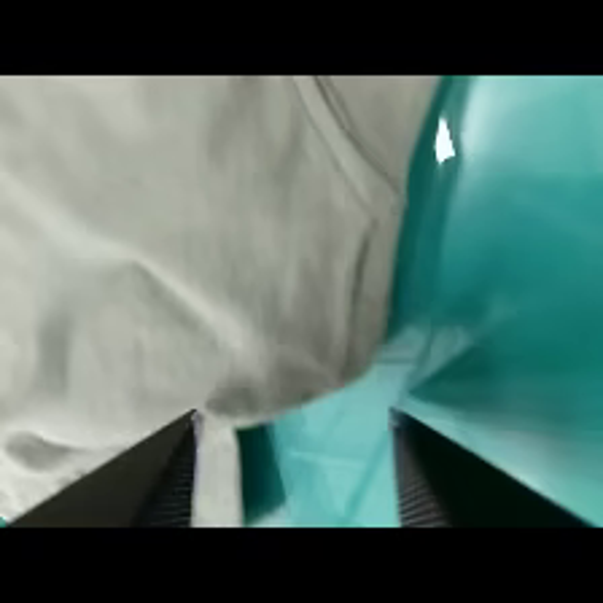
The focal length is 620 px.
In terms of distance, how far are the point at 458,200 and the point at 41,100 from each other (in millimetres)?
102

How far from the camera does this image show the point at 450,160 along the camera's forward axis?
0.112m

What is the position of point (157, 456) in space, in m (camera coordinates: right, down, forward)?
(-0.023, 0.026, 0.134)

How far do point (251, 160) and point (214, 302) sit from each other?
0.038 meters

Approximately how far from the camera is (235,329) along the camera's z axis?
6.07 inches

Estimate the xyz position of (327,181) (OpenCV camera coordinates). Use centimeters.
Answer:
(1.3, -3.1, 12.5)

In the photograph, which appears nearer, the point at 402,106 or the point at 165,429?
the point at 402,106

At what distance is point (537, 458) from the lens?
0.130m

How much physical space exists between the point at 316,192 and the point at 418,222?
0.022 meters

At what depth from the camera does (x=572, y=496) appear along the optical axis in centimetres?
13.0

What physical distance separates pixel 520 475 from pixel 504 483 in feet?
0.046

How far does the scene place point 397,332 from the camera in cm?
13.7

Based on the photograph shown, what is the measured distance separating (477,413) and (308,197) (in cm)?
5.9

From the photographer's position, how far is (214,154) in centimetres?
13.3

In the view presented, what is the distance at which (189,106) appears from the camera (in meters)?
0.130

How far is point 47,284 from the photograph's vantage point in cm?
18.6

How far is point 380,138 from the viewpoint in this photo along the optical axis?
4.56 inches

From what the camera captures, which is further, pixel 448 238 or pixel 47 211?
pixel 47 211

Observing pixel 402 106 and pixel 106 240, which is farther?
pixel 106 240

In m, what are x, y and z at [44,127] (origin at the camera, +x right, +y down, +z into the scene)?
(-0.054, -0.052, 0.154)

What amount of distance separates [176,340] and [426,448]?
0.233ft
